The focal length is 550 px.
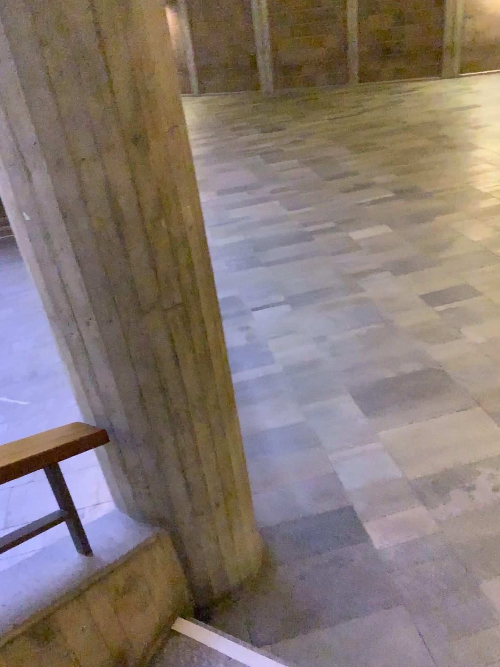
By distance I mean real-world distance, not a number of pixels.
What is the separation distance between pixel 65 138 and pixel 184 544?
1435 mm

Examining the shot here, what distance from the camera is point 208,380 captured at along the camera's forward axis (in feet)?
5.77

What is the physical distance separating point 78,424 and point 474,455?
196 cm

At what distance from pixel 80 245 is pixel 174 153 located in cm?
34

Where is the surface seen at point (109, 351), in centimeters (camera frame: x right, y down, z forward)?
(-39, 7, 154)

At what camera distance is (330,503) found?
8.44 feet

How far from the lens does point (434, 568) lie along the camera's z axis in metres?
2.24

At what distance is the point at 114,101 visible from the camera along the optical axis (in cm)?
124

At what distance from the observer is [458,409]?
9.87 ft

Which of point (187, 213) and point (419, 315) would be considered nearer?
point (187, 213)

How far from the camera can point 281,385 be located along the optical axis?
11.1 ft

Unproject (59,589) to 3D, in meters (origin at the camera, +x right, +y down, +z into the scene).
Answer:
(-0.52, 0.72, 1.51)

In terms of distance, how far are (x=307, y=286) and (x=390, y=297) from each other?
67 centimetres

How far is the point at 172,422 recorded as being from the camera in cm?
169

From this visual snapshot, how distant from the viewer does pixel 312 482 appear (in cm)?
270

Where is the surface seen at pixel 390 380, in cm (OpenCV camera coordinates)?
(85, 32, 330)

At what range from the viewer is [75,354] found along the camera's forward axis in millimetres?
1604

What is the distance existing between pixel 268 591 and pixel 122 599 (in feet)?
2.33

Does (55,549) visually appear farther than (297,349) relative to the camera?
No

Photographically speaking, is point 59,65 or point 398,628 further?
point 398,628

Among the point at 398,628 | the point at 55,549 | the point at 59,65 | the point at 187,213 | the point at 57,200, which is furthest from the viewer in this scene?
the point at 398,628

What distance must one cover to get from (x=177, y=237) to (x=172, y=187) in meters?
0.13

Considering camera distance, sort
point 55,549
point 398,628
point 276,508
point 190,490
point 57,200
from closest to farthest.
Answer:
point 57,200
point 55,549
point 190,490
point 398,628
point 276,508
